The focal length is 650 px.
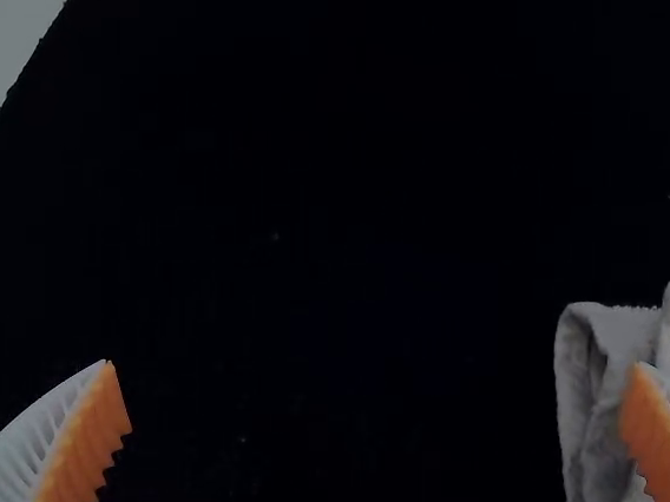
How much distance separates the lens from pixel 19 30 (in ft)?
1.013

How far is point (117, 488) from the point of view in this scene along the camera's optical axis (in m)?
0.181

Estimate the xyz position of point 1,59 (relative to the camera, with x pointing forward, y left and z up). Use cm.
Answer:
(29.4, 18.7, 10.7)

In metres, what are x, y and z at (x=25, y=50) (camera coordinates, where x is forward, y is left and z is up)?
(0.297, 0.172, 0.111)

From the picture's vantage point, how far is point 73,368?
0.202m

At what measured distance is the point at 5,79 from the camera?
0.284 meters

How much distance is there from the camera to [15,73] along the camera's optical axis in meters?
0.286

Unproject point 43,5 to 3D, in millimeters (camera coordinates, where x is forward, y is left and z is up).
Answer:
(323, 180, 149)

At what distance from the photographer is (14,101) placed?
0.274 m

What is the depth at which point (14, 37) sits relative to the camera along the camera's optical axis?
1.000 ft

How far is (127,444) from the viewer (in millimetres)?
189

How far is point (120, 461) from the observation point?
0.186 metres
